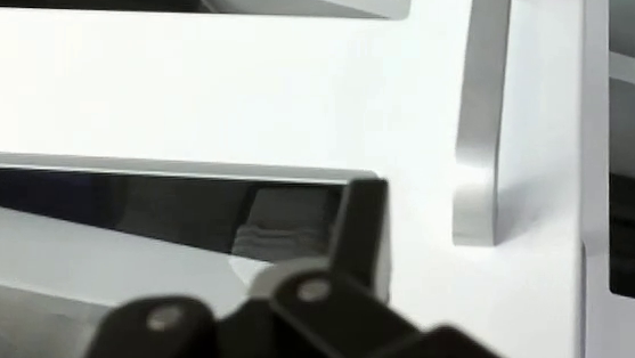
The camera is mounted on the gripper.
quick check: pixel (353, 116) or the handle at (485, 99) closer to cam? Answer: handle at (485, 99)
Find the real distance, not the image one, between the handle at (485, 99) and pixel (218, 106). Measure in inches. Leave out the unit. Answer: 3.8
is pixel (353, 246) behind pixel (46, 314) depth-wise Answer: nope
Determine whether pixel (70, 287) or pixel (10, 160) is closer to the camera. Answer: pixel (10, 160)
